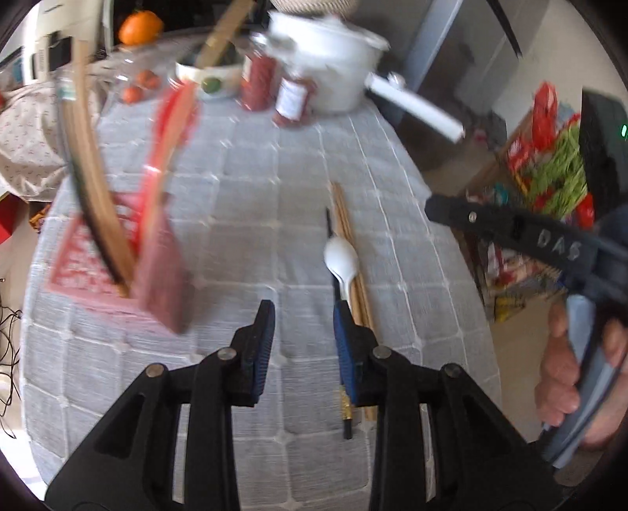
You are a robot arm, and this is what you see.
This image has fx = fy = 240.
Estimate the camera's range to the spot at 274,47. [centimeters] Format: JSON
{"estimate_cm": 27}
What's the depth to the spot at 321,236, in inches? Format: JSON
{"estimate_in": 10}
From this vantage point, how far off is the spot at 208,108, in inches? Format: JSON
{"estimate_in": 14}
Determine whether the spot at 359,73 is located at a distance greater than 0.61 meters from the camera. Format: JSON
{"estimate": false}
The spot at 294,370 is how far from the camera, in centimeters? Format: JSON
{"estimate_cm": 18}
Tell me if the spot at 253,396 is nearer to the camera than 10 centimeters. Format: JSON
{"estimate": true}
